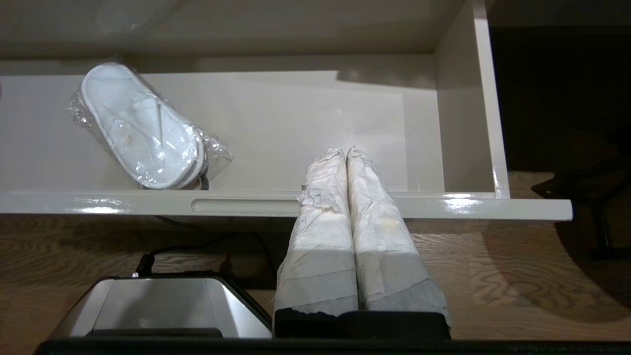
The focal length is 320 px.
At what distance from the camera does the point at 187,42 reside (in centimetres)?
51.8

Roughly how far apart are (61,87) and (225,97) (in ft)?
0.983

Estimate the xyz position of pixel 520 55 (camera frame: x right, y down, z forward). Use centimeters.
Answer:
(64.1, -39.8, 101.2)

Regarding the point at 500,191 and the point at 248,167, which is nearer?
the point at 500,191

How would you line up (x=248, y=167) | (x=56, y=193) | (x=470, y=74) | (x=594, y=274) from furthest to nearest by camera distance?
(x=594, y=274) > (x=248, y=167) > (x=470, y=74) > (x=56, y=193)

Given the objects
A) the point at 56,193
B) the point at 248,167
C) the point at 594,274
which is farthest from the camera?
the point at 594,274

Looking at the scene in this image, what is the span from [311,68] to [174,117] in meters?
0.239

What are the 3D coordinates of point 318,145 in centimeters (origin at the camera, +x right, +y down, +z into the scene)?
(-0.4, -5.4, 51.3)

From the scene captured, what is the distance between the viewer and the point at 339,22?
46.6cm

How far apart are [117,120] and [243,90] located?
7.98 inches

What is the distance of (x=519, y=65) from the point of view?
1.002 meters

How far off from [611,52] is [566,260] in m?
0.694

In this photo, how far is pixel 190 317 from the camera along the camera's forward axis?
58.6 centimetres

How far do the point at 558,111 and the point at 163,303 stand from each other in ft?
3.851

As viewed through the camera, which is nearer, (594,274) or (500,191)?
(500,191)

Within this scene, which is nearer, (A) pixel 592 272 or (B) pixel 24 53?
(B) pixel 24 53

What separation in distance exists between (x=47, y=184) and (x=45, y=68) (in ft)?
0.722

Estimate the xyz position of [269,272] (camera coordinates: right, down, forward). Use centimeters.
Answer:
(-13.8, 25.1, 85.5)

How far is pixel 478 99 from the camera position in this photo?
0.378 m

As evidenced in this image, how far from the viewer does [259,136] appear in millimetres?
520

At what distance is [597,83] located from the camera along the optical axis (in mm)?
984

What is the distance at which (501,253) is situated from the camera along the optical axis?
2.839 feet

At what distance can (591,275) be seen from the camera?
0.857 metres
